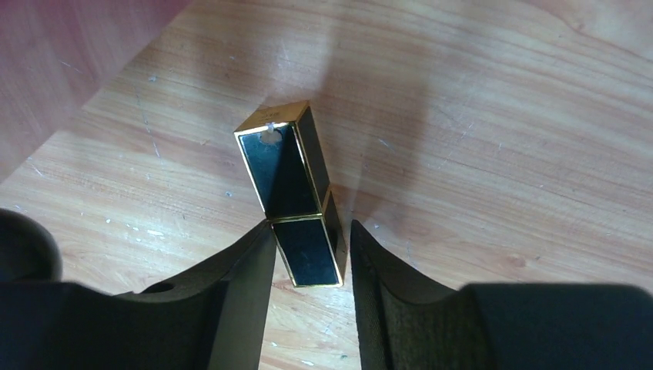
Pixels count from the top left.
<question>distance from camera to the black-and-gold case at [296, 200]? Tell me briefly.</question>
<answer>Estimated at 12.5 centimeters.</answer>
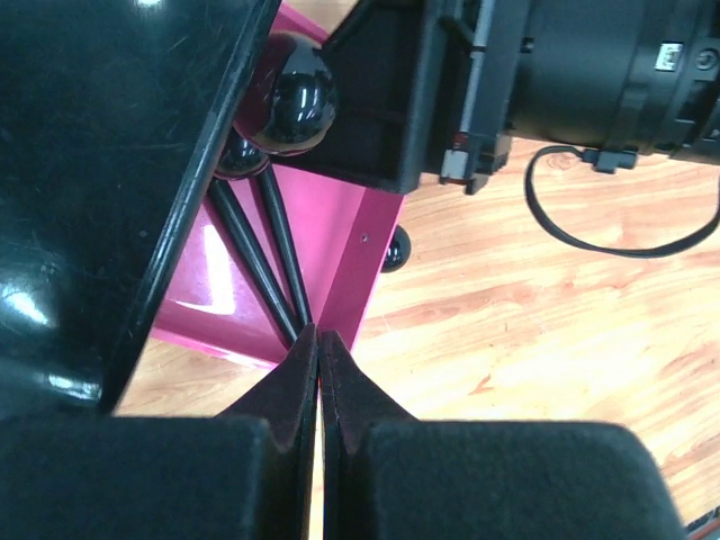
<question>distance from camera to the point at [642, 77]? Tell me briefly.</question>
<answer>Estimated at 14.8 centimeters.</answer>
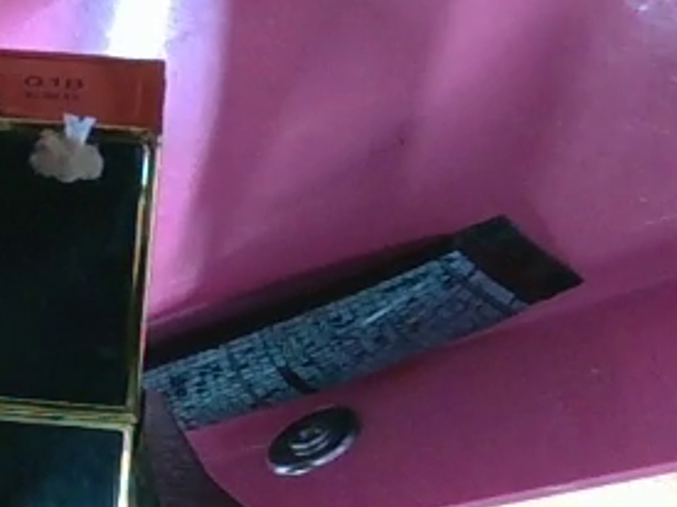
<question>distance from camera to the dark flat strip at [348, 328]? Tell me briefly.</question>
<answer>Estimated at 15.8 centimeters.</answer>
